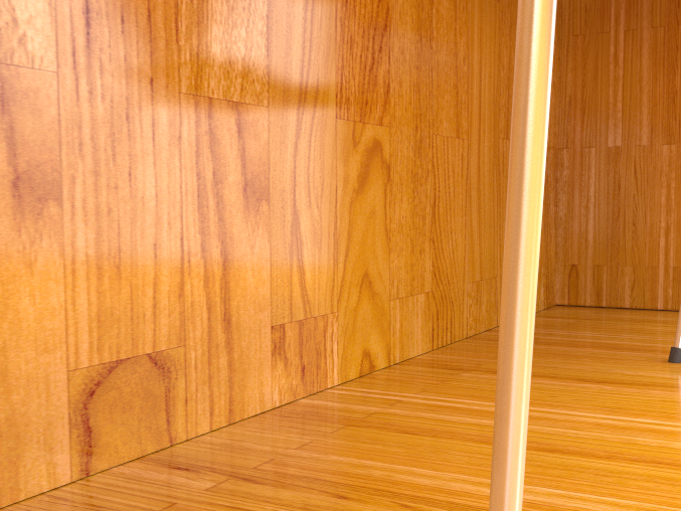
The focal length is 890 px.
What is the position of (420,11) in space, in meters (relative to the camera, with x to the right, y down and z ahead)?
(0.09, -0.28, 1.02)

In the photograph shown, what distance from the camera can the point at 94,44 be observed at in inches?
22.5

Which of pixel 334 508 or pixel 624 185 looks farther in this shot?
pixel 624 185

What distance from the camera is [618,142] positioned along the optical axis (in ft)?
4.87

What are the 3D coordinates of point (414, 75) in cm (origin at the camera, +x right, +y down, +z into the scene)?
(8, -20, 101)

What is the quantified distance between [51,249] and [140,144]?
108mm

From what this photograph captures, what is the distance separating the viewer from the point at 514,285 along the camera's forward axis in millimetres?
306

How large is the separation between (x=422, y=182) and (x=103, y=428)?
0.56m

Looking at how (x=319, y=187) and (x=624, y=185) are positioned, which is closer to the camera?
(x=319, y=187)

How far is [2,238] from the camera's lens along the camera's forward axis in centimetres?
51

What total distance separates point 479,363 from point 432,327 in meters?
0.10

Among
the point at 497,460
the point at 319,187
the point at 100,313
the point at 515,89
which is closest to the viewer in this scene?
the point at 515,89

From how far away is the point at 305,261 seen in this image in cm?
81

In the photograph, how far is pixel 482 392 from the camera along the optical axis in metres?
0.83

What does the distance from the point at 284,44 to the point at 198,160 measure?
0.16 m

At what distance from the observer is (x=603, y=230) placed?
1502 millimetres

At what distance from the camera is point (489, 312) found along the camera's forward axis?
1249 mm

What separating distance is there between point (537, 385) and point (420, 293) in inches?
8.5

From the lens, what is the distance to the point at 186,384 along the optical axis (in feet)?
2.17

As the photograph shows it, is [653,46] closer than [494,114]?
No

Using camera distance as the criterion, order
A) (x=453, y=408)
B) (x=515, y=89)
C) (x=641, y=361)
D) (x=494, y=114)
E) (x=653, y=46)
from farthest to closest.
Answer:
1. (x=653, y=46)
2. (x=494, y=114)
3. (x=641, y=361)
4. (x=453, y=408)
5. (x=515, y=89)

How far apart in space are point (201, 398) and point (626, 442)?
0.32 m

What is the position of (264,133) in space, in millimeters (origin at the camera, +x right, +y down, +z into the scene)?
(-64, -102, 745)
